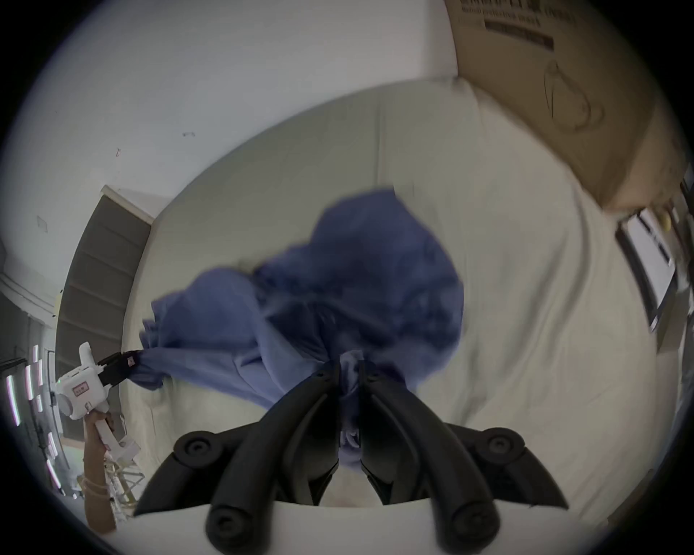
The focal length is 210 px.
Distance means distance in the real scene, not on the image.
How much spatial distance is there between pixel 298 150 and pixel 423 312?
0.36 m

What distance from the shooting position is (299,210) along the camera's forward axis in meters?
0.27

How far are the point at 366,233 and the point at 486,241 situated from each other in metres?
0.12

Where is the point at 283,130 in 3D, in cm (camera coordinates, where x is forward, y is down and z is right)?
(41.3, -37.0, -15.7)

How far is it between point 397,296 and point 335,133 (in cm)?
32.8

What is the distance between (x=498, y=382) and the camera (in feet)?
0.40

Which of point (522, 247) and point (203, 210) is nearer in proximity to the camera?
point (522, 247)

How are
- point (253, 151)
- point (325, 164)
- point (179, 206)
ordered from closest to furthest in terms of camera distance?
point (325, 164) < point (253, 151) < point (179, 206)

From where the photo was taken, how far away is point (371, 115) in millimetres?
316

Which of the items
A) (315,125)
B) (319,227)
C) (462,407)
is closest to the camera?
(462,407)

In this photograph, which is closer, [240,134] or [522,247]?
[522,247]

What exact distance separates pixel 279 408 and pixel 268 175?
386mm

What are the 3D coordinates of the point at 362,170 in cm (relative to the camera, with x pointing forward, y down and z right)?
(25.8, -14.8, 2.1)

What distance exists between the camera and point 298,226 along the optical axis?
25.7 centimetres

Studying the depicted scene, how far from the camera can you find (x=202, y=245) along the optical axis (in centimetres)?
34.0

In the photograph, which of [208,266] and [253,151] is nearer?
[208,266]

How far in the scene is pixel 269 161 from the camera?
0.36m

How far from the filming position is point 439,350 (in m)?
0.15

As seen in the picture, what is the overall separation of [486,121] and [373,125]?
0.20 meters

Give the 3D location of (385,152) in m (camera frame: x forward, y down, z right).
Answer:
(0.259, -0.181, 0.056)

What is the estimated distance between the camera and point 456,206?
19.3 cm

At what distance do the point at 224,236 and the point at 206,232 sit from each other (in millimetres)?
80

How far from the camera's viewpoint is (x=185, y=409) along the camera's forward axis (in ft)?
0.71
